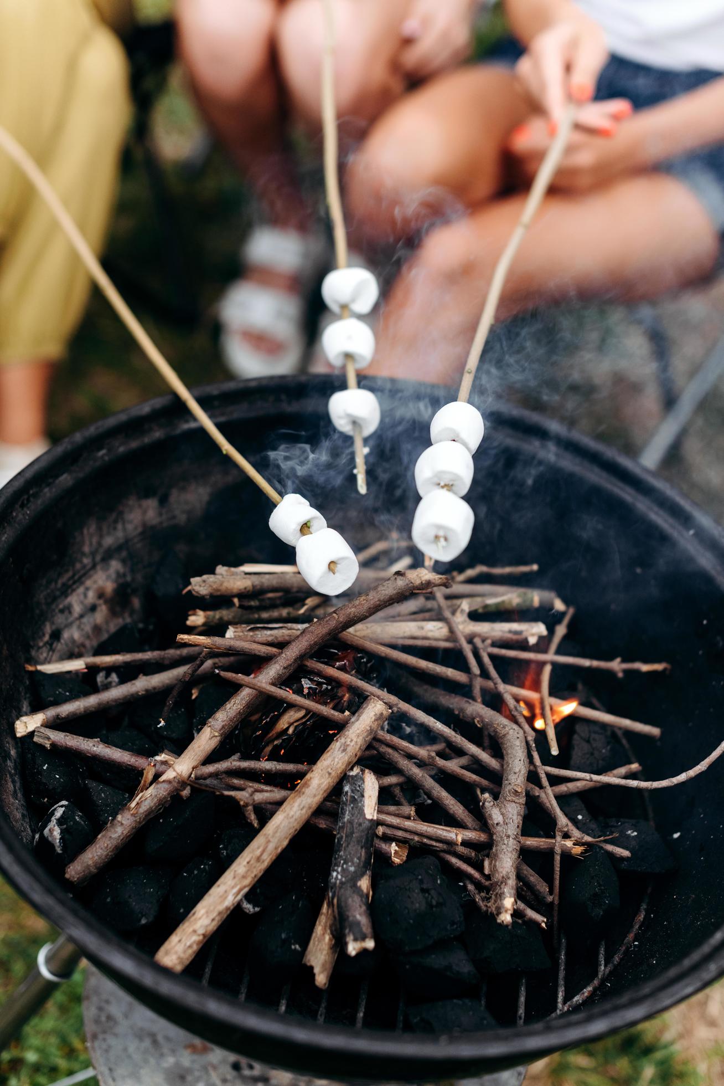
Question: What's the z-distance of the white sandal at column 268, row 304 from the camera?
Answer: 120.7 centimeters from the camera.

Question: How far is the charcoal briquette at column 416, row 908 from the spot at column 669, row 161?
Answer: About 66.0 centimeters apart.

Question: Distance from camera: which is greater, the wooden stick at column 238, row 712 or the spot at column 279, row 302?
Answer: the spot at column 279, row 302

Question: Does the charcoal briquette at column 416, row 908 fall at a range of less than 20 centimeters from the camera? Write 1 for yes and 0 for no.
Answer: 0

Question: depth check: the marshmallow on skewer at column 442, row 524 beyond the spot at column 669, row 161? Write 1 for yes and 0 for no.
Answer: 0

